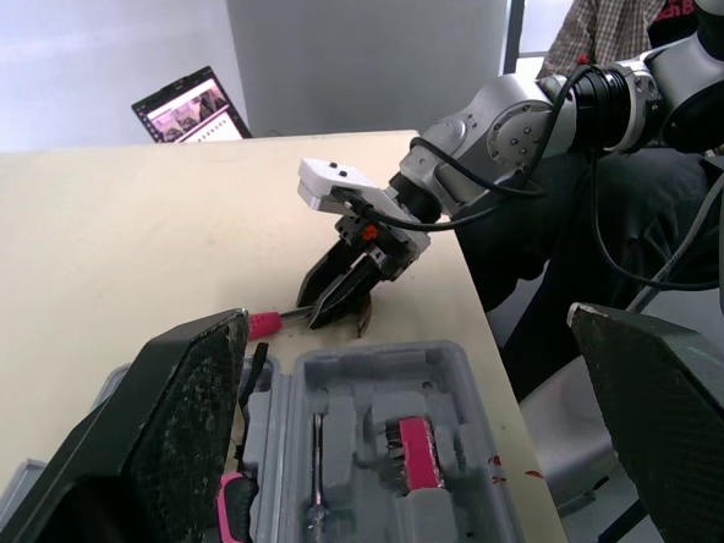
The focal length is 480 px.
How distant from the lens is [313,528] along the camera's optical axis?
245 millimetres

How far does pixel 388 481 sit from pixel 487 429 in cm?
6.3

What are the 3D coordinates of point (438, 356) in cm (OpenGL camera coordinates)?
(5.3, -5.8, -32.8)

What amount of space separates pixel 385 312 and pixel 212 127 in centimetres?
73.7

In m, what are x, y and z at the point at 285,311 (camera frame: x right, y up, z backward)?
(-0.063, -0.033, -0.397)

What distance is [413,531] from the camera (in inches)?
9.18

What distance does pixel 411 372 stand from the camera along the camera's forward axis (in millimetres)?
326

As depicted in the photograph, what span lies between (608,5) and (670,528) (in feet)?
3.998

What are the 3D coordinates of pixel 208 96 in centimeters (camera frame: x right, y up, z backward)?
(-31.3, 35.8, -98.0)

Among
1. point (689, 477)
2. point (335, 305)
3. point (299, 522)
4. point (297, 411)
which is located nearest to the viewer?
point (689, 477)

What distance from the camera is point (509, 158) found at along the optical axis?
1.106 ft

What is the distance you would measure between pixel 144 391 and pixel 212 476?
23 millimetres

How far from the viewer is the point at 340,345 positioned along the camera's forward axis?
1.188ft

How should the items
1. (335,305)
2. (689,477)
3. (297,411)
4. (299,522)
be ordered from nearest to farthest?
(689,477) → (299,522) → (297,411) → (335,305)

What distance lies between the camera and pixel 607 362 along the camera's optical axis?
0.089m

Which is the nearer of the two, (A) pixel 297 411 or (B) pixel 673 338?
(B) pixel 673 338

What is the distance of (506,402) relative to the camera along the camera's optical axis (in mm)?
309

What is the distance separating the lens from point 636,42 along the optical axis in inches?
39.61

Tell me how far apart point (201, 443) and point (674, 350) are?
0.242 feet

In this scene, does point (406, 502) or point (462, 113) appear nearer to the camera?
point (406, 502)

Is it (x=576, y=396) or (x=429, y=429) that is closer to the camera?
(x=429, y=429)

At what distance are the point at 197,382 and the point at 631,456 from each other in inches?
2.91

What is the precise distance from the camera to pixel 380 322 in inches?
14.91
